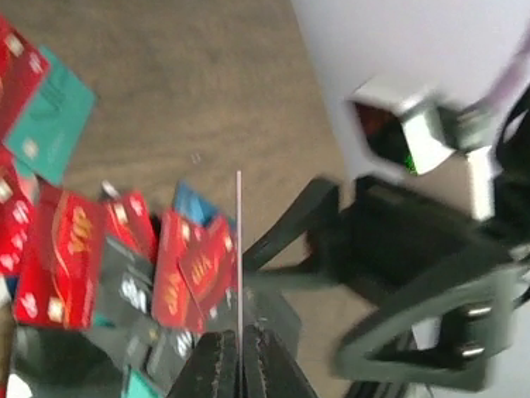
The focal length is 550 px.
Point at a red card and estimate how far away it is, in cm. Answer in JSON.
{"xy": [66, 240], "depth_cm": 34.8}
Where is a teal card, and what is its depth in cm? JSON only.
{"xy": [44, 136], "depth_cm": 36.1}
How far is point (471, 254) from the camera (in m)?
0.233
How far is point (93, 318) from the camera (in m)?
0.353
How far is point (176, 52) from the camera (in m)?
0.514
